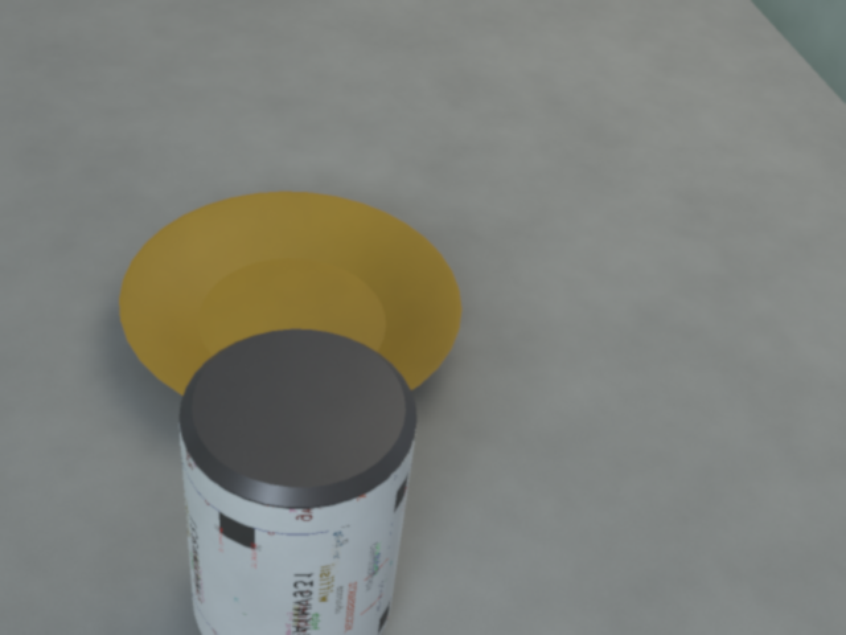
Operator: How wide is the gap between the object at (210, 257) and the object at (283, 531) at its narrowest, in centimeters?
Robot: 3
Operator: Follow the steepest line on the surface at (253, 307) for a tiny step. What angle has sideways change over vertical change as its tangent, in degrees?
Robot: 90
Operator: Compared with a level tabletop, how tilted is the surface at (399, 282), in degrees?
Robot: 27
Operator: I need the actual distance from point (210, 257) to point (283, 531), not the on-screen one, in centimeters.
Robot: 24
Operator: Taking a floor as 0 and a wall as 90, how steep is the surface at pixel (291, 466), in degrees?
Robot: 0
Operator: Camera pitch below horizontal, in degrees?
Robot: 43
